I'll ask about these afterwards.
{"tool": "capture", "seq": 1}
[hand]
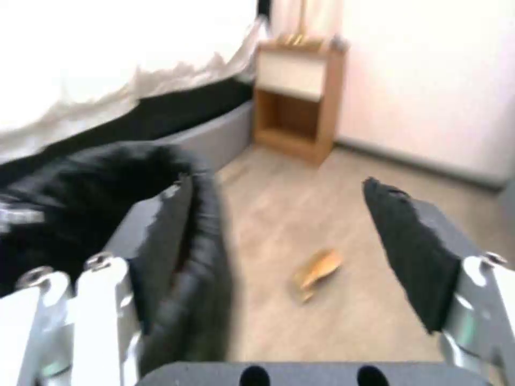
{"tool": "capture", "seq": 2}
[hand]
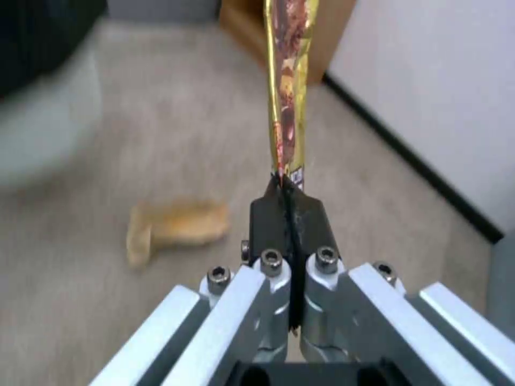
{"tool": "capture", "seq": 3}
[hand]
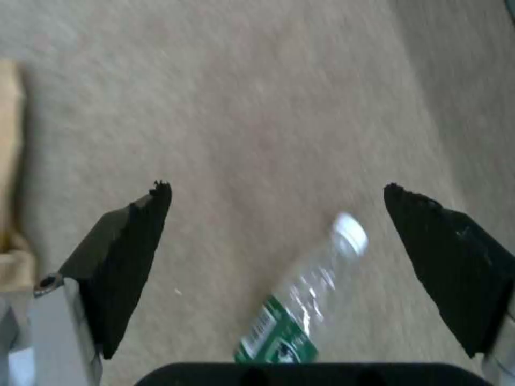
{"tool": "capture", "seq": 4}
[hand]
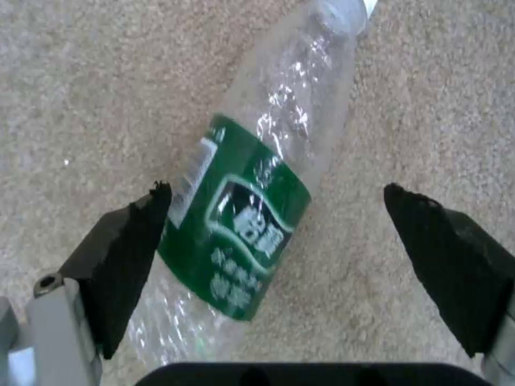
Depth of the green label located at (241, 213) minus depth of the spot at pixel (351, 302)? about -59 mm
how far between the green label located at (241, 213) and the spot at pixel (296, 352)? about 100 mm
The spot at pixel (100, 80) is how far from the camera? about 155 mm
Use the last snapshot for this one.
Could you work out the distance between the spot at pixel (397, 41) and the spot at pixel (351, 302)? about 129 mm
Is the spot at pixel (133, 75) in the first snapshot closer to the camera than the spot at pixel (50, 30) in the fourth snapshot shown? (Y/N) N
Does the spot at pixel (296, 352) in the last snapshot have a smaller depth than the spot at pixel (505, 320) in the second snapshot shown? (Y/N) Y
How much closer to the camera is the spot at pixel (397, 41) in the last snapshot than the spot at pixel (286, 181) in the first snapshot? 1078 mm
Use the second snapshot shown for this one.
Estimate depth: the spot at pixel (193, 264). about 408 mm
